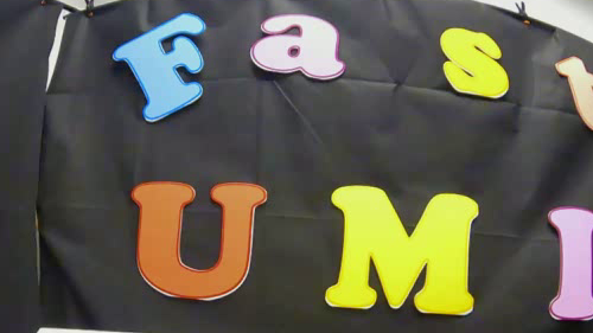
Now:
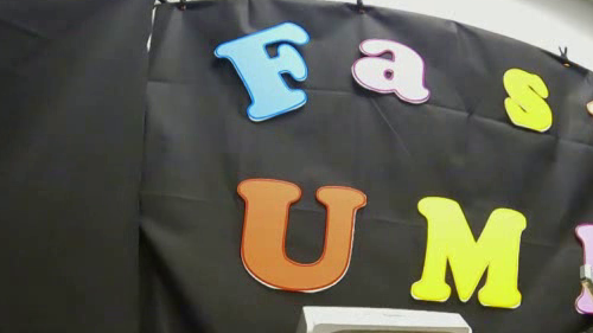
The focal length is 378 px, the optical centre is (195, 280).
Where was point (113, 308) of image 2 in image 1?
[16, 317]
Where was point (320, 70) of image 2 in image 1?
[219, 58]
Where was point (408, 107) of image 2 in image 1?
[318, 85]
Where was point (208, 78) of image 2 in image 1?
[107, 83]
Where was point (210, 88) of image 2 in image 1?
[109, 93]
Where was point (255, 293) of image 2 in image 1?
[152, 300]
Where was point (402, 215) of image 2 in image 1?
[313, 209]
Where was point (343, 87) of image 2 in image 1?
[243, 72]
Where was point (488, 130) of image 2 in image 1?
[422, 102]
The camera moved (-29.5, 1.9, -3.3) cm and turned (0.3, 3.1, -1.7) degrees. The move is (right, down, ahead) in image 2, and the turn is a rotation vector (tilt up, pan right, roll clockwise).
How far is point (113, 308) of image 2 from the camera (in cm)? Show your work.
In image 1: (16, 317)
Lens distortion: too large to triangulate
Depth by eye ≈ 85.0 cm
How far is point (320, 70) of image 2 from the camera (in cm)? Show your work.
In image 1: (219, 58)
Lens distortion: too large to triangulate
Depth by eye ≈ 81.5 cm
